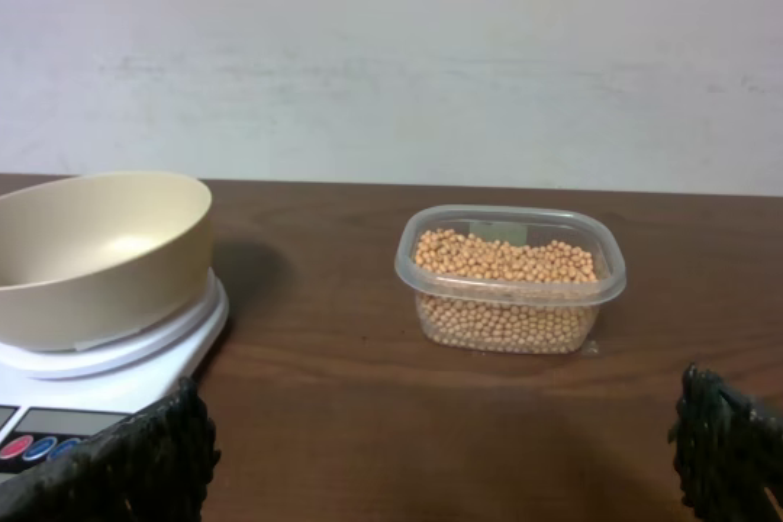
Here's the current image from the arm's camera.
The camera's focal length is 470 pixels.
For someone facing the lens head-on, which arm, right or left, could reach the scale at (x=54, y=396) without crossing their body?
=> Right
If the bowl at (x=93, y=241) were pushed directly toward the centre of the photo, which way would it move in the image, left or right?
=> Right
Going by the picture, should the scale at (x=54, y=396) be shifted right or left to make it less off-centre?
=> Right
